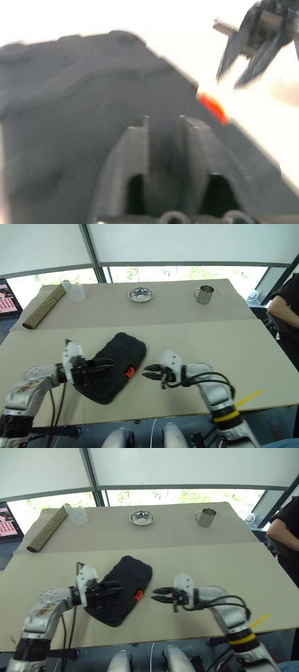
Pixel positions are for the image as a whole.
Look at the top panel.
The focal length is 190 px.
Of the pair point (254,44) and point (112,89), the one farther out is point (254,44).
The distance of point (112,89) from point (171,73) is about 6.5 centimetres.
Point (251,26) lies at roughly 18.0 centimetres from the camera.
